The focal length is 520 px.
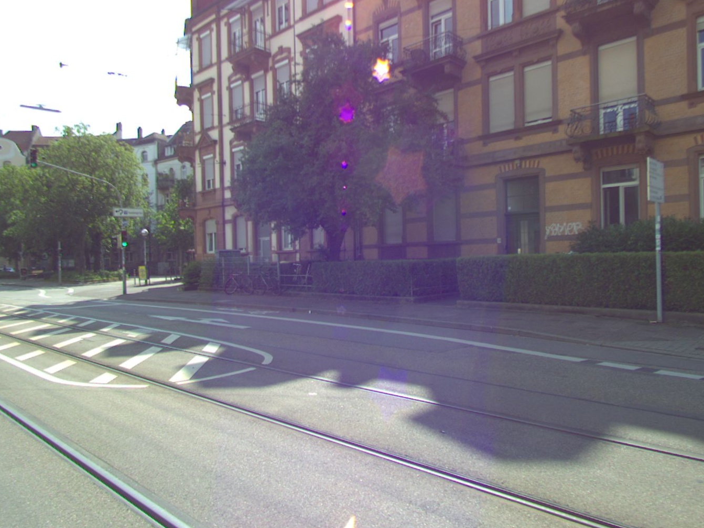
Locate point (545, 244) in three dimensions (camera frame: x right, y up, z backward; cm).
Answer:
(639, 65, -1741)

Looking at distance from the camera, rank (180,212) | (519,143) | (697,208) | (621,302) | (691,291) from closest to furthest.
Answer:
(691,291), (621,302), (697,208), (519,143), (180,212)

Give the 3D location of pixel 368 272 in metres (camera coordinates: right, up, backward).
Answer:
(0.49, -0.25, -15.94)

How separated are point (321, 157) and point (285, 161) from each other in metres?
1.31

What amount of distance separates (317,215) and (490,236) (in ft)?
20.7

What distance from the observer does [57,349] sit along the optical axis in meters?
9.43

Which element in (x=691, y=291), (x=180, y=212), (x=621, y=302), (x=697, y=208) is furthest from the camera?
(x=180, y=212)

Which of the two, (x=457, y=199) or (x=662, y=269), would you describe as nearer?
(x=662, y=269)

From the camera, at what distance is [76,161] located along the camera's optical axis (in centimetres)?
4760

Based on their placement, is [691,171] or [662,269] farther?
[691,171]

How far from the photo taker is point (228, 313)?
1516 centimetres

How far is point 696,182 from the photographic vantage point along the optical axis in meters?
14.6

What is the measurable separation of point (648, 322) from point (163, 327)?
1007 cm

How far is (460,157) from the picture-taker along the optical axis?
19.5 meters

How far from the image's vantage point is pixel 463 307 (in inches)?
529

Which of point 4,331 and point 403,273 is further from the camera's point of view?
point 403,273

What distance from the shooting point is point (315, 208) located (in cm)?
1717

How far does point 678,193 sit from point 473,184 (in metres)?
6.45

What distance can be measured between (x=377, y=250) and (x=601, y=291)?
1209 centimetres

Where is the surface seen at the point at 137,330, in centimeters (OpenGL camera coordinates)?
(-477, -144, -1153)

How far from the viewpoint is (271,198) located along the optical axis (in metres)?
16.8

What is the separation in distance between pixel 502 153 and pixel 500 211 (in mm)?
1948

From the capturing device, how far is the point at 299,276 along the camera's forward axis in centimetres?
1975
